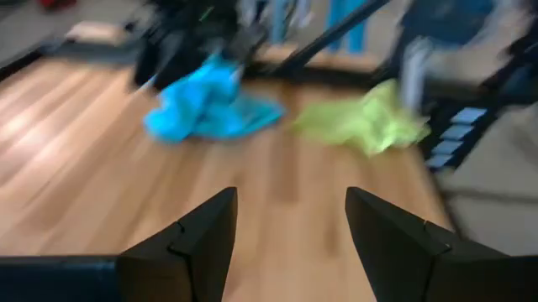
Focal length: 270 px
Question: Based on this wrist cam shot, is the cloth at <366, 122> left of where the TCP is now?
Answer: nope

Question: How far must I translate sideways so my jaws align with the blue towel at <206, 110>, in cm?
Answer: left 11.1 centimeters

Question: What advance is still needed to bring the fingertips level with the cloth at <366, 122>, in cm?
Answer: roughly 33.0 centimeters

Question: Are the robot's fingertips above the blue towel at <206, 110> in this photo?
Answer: nope

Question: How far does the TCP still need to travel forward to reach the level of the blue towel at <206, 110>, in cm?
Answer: roughly 31.9 centimeters

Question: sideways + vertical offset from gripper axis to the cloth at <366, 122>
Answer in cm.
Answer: right 14.2 centimeters / down 4.7 centimeters

